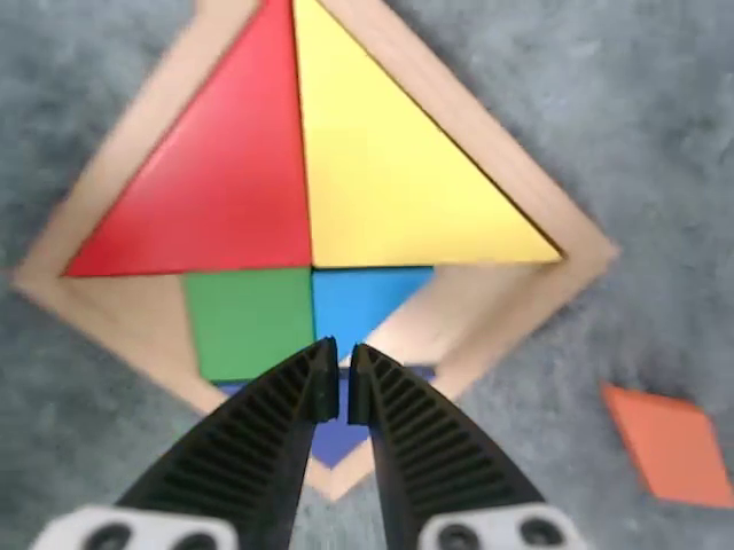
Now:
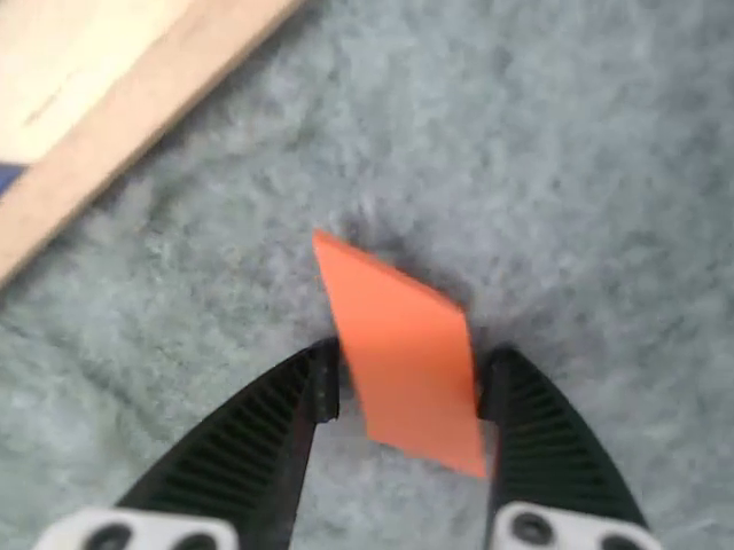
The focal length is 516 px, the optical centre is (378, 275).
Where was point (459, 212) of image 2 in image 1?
[685, 354]
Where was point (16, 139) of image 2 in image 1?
[423, 352]
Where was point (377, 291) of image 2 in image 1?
[647, 413]
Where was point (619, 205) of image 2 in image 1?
out of view
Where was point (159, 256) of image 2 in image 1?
[494, 404]
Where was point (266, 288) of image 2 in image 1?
[559, 415]
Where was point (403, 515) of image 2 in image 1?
out of view
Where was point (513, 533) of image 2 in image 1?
on the gripper
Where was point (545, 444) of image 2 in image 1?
on the gripper
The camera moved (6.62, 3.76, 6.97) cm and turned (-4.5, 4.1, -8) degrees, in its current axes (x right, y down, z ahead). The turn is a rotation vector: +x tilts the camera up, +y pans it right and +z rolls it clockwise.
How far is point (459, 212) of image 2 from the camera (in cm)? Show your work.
In image 1: (685, 354)
Lens distortion: small
Corrected for the turn = (685, 354) rotated by (4.5, -4.1, 8) degrees = (624, 348)
Shift in x = 624 − 459 = 165 px
Pixels from centre = 624 − 378 = 246 px
Depth = (focal length × move right − pixels from centre × move ahead) / shift = (516 × 6.62 − 246 × 6.97) / 165 = (3415.92 − 1714.62) / 165 = 1701.3 / 165 = 10.3 cm
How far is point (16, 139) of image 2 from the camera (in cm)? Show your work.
In image 1: (423, 352)
Lens distortion: small
Corrected for the turn = (423, 352) rotated by (4.5, -4.1, 8) degrees = (378, 314)
Shift in x = 378 − 16 = 362 px
Pixels from centre = 378 − 378 = 0 px
Depth = (focal length × move right − pixels from centre × move ahead) / shift = (516 × 6.62 − 0 × 6.97) / 362 = (3415.92 − 0) / 362 = 3415.92 / 362 = 9.4 cm
